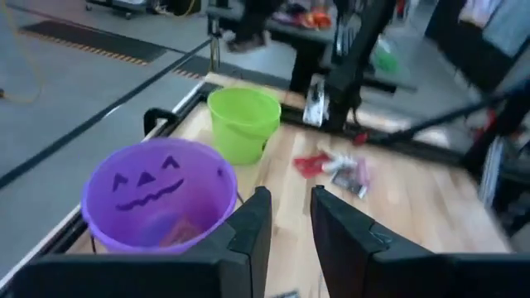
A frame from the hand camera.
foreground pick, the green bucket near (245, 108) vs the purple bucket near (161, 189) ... purple bucket
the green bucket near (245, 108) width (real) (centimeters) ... 12.5
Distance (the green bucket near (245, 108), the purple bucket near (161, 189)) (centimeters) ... 27.3
